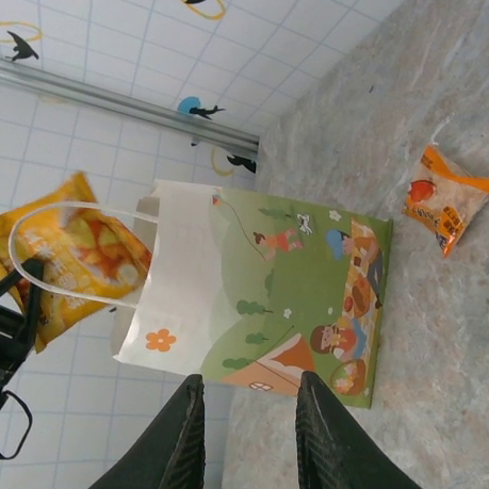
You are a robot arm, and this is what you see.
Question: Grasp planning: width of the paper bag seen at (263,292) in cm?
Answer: About 18.1 cm.

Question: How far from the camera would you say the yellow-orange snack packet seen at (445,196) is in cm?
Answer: About 37.5 cm.

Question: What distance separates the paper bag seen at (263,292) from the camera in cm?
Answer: About 36.1 cm.

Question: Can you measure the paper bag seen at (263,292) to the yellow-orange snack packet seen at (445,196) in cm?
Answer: About 18.7 cm.

